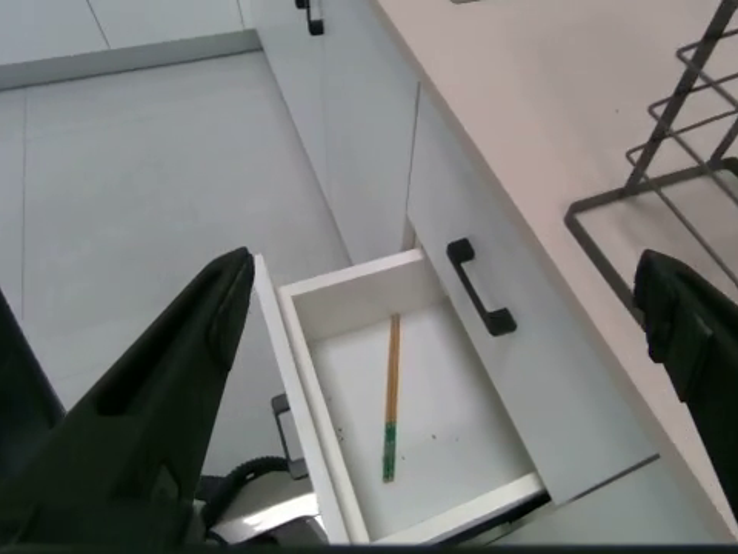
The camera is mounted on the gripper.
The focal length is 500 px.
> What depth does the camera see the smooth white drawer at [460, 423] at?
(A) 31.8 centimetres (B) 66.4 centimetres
(B) 66.4 centimetres
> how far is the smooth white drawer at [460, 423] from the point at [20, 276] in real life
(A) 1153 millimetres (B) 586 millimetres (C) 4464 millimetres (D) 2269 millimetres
(A) 1153 millimetres
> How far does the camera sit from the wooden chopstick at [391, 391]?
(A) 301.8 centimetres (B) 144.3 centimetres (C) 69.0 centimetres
(C) 69.0 centimetres
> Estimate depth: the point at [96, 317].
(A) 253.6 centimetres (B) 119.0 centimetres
(B) 119.0 centimetres
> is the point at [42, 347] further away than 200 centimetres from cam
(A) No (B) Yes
(A) No
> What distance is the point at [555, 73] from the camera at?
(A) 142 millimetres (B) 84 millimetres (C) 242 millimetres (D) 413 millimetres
(D) 413 millimetres
